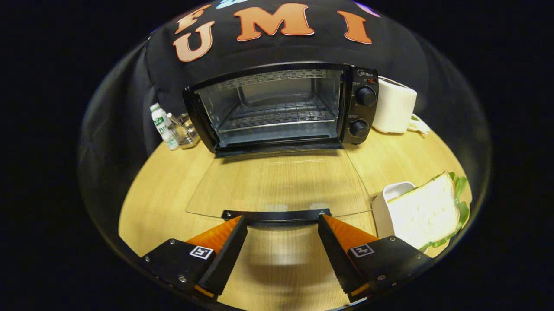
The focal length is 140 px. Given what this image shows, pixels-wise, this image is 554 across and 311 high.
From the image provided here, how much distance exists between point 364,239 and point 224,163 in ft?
0.914

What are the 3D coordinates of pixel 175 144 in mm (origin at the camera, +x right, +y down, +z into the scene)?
(-328, -60, 352)

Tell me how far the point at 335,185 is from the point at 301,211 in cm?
8.5

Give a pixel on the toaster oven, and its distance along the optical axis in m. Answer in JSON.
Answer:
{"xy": [281, 105], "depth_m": 0.363}

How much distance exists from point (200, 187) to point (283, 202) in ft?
0.531

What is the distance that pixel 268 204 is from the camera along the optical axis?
0.198 m

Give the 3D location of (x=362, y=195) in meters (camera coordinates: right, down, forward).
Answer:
(0.124, 0.059, 0.186)

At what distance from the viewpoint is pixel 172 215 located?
0.615 feet

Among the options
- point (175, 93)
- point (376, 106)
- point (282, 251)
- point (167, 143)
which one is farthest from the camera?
point (175, 93)

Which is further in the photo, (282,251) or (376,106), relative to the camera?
(376,106)

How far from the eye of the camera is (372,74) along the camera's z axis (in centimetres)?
13.3

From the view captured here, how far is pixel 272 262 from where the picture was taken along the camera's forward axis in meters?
0.130

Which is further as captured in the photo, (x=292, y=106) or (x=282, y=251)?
(x=292, y=106)

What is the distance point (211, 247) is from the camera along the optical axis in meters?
0.076

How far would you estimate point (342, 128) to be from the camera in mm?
222

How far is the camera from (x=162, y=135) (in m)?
0.313

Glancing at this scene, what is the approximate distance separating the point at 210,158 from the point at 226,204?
0.489ft

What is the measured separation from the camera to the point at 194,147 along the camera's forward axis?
35.2cm

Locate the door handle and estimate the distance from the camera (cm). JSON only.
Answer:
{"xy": [276, 214], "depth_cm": 15.0}

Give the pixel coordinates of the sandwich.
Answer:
(426, 211)
